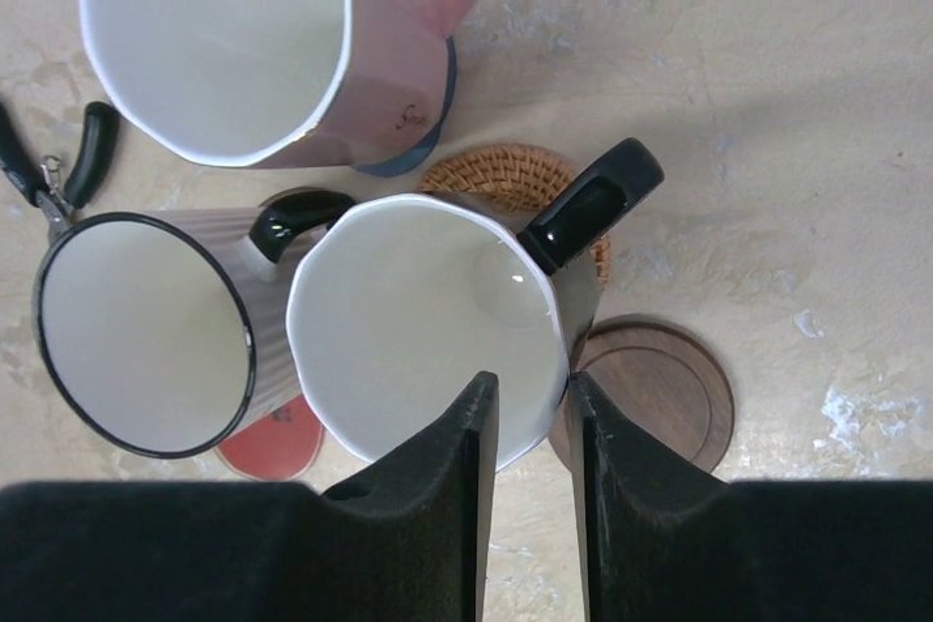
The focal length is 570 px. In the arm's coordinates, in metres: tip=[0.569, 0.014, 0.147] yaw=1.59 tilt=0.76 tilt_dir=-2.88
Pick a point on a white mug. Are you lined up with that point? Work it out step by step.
White mug: at (444, 288)
Spot straight below the gripper: (593, 313)
Offset right in the picture ≈ -0.048 m
Offset up in the picture ≈ 0.018 m
Picture right, in the arm's axes = (cos(yaw), sin(yaw)) = (cos(1.59), sin(1.59)) = (-0.019, 1.000)
Picture up, in the arm's axes = (-sin(yaw), cos(yaw)) = (-1.000, -0.019)
Move = offset right * picture right + offset up * picture up = -0.048 * (-0.019, 1.000) + 0.018 * (-1.000, -0.019) = (-0.017, -0.048) m
Target = tip + move = (0.569, 0.014) + (-0.017, -0.048) = (0.552, -0.034) m
Distance to move = sqrt((-0.017)^2 + (-0.048)^2) = 0.051 m
Lined up (within 0.02 m)? 0.051 >= 0.02, so no
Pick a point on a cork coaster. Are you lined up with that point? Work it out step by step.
Cork coaster: at (514, 173)
Spot straight below the gripper: (593, 313)
Offset right in the picture ≈ -0.035 m
Offset up in the picture ≈ 0.065 m
Picture right, in the arm's axes = (cos(yaw), sin(yaw)) = (cos(1.59), sin(1.59)) = (-0.019, 1.000)
Picture up, in the arm's axes = (-sin(yaw), cos(yaw)) = (-1.000, -0.019)
Move = offset right * picture right + offset up * picture up = -0.035 * (-0.019, 1.000) + 0.065 * (-1.000, -0.019) = (-0.064, -0.036) m
Target = tip + move = (0.569, 0.014) + (-0.064, -0.036) = (0.505, -0.022) m
Distance to move = sqrt((-0.064)^2 + (-0.036)^2) = 0.073 m
Lined up (within 0.02 m)? 0.073 >= 0.02, so no
